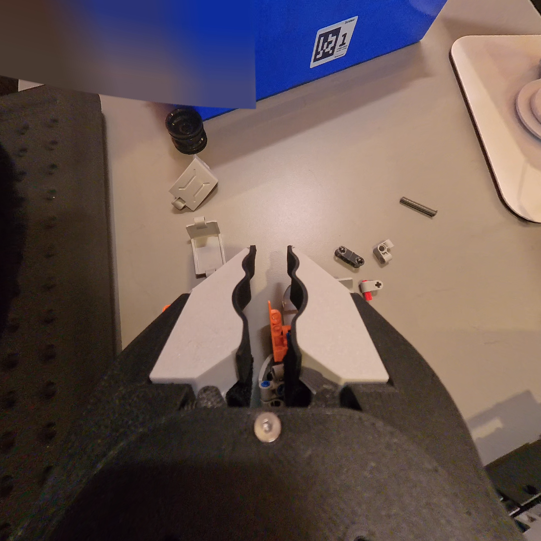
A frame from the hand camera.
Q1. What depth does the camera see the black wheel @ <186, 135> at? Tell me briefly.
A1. The depth is 18.9 cm.

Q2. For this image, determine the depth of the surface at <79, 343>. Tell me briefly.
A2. Looks like 14.5 cm.

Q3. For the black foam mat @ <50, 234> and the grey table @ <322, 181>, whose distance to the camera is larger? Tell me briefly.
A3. The grey table.

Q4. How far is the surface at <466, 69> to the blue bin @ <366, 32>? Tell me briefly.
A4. 12.6 cm or so.

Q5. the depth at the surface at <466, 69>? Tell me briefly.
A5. Looks like 24.1 cm.

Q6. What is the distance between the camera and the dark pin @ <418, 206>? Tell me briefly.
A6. Roughly 19.8 cm.

